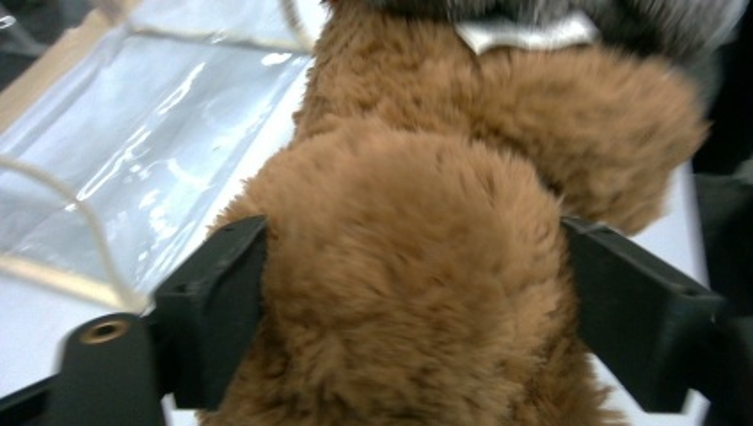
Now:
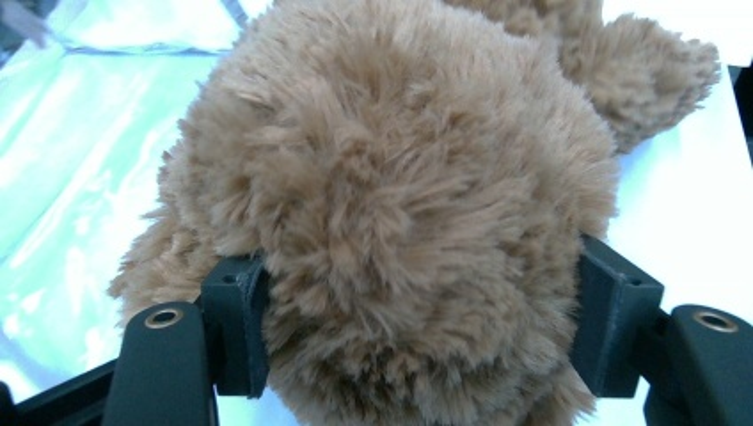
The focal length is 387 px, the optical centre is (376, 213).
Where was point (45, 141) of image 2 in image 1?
[108, 104]
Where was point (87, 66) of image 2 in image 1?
[148, 47]
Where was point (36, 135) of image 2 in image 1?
[99, 99]
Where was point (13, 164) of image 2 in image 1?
[78, 120]
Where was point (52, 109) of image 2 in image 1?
[115, 78]
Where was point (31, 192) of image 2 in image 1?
[94, 144]
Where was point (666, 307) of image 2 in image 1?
hidden
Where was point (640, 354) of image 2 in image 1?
on the gripper
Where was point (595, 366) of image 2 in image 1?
on the gripper
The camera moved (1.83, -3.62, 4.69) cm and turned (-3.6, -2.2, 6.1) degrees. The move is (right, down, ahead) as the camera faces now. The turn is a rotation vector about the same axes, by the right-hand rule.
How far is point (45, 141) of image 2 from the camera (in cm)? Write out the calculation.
Same point in image 1: (108, 104)
Lens distortion: small
Corrected for the turn = (108, 104) rotated by (3.6, 2.2, -6.1) degrees = (114, 109)
Shift in x = 114 - 45 = 69 px
Pixels from centre = 114 - 376 = -262 px
Depth = (focal length · move right - pixels from centre · move ahead) / shift = (387 · 1.83 - (-262) · 4.69) / 69 = (708.21 - (-1228.78)) / 69 = 1936.99 / 69 = 28.1 cm
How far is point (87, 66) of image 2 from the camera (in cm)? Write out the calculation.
Same point in image 1: (148, 47)
Lens distortion: small
Corrected for the turn = (148, 47) rotated by (3.6, 2.2, -6.1) degrees = (144, 46)
Shift in x = 144 - 87 = 57 px
Pixels from centre = 144 - 376 = -232 px
Depth = (focal length · move right - pixels from centre · move ahead) / shift = (387 · 1.83 - (-232) · 4.69) / 57 = (708.21 - (-1088.08)) / 57 = 1796.29 / 57 = 31.5 cm
